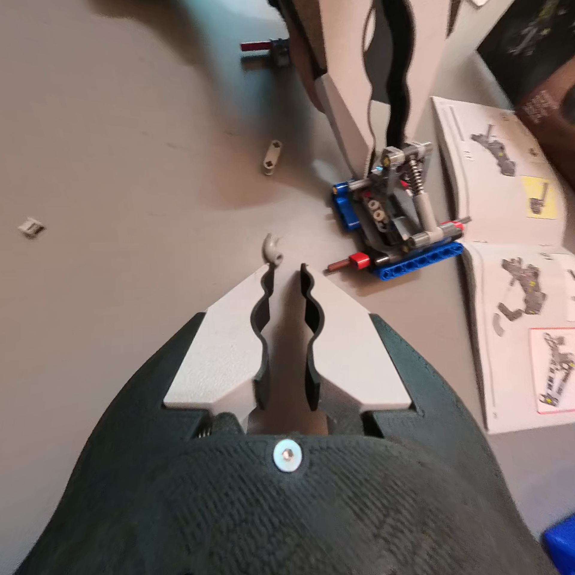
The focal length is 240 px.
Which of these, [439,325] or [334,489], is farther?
[439,325]

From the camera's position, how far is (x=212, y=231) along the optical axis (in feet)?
0.51

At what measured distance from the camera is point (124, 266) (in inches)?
5.53

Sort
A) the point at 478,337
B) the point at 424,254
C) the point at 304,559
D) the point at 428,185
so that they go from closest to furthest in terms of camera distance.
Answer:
1. the point at 304,559
2. the point at 424,254
3. the point at 478,337
4. the point at 428,185

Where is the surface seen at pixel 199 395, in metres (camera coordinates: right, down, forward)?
(-0.024, 0.029, 0.065)

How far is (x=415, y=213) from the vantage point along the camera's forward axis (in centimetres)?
14.0

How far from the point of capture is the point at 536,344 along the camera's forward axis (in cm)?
17.5

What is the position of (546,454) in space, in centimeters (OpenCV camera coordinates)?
(17.7, 11.4, 16.5)

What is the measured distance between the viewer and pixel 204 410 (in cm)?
6.2

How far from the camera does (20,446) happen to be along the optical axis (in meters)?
0.12

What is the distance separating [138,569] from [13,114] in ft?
0.76

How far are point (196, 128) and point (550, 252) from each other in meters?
0.28

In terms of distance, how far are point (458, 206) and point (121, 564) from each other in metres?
0.24

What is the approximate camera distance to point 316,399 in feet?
0.25

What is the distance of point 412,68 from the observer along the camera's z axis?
0.12 m

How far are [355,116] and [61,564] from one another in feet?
0.58

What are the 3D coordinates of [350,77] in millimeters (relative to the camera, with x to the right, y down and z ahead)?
(31, -104, 119)

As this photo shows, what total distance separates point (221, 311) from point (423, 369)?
7.2cm

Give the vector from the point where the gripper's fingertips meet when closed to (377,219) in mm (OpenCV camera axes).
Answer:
(57, -28, -2)

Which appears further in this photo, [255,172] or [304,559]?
[255,172]

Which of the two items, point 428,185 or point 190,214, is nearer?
point 190,214

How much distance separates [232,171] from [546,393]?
27.0 cm

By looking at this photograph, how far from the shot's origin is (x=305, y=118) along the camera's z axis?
0.18 m

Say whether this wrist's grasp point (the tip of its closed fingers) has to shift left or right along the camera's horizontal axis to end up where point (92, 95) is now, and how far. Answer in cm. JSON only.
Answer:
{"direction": "left", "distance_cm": 12.7}

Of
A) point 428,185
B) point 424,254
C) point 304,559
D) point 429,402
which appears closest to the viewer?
point 304,559

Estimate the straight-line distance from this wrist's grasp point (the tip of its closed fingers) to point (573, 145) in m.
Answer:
0.27

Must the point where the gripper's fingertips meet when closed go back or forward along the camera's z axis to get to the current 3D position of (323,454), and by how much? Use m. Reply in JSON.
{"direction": "back", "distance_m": 0.103}
